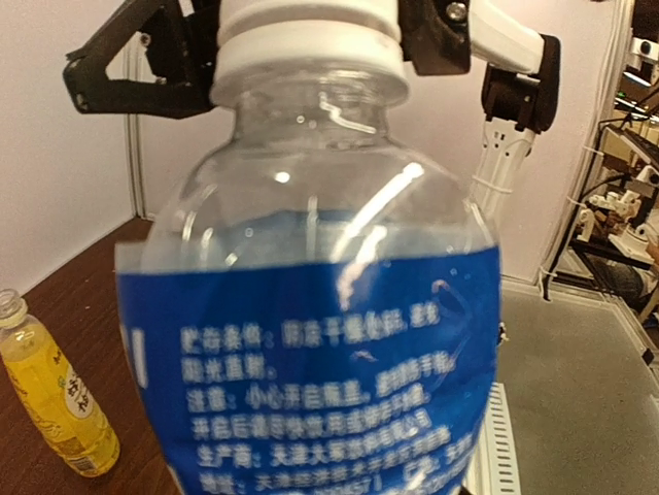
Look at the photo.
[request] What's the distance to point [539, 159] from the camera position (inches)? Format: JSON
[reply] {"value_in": 23.2}
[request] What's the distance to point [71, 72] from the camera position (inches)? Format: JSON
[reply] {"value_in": 2.5}
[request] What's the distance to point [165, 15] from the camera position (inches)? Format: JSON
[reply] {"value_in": 3.9}
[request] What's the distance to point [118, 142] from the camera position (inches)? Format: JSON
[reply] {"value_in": 27.1}
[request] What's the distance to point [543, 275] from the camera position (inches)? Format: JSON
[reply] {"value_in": 27.1}
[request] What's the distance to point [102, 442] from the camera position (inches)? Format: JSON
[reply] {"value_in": 10.0}
